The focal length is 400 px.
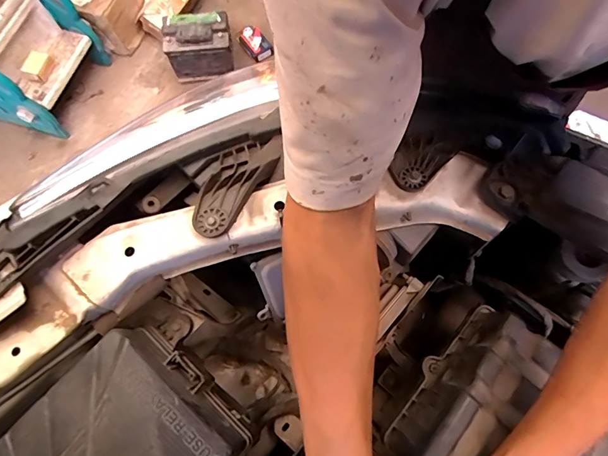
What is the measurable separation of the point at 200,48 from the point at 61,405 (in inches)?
57.98

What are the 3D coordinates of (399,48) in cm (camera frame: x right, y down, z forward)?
(5.0, -9.3, 20.3)

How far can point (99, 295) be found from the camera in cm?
36.7

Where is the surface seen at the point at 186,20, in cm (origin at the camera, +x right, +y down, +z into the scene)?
(-45.2, -80.7, 157.3)

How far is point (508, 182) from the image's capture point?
39.8cm

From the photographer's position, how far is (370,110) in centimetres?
22.1

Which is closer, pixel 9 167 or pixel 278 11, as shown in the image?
pixel 278 11

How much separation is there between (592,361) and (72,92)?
1914 millimetres

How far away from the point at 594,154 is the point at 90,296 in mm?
550

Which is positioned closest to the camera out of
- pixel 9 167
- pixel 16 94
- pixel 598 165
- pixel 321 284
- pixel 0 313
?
pixel 321 284

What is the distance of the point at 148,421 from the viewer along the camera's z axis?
1.110 ft

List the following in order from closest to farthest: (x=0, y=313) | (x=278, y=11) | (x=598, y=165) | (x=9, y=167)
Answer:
(x=278, y=11) < (x=0, y=313) < (x=598, y=165) < (x=9, y=167)

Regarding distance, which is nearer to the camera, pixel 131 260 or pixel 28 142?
pixel 131 260

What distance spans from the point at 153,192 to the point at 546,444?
40.4 cm

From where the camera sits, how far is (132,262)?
0.37 m

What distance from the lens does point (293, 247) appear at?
0.922ft

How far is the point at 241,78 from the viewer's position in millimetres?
1657

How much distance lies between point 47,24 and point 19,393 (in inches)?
65.64

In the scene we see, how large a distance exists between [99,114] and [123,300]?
1.59 m

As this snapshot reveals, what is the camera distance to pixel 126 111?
1.71 m

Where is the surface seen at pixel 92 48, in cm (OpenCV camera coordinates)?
(-85.9, -73.4, 168.3)

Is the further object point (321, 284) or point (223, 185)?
point (223, 185)

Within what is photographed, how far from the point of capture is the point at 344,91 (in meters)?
0.22
